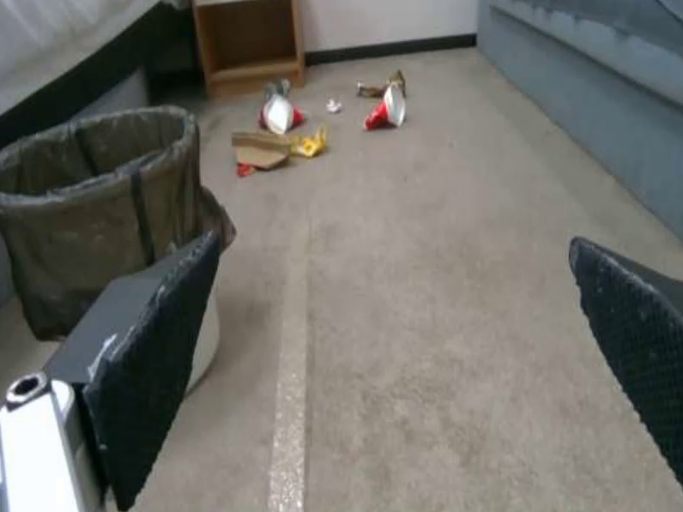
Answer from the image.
Can you tell me which is farther away, the surface at x=346, y=135 or the surface at x=589, y=449?
A. the surface at x=346, y=135
B. the surface at x=589, y=449
Answer: A
Length of the straight line joining the surface at x=262, y=445 and the surface at x=389, y=153?
A. 72 cm
B. 17 cm
C. 35 cm
D. 149 cm
Answer: A
The surface at x=248, y=481 is how far from the camera?
A. 45 cm
B. 14 cm
C. 25 cm
Answer: A
Does the surface at x=300, y=353 or the surface at x=262, y=445 sit farther from the camera?
A. the surface at x=300, y=353
B. the surface at x=262, y=445
Answer: A
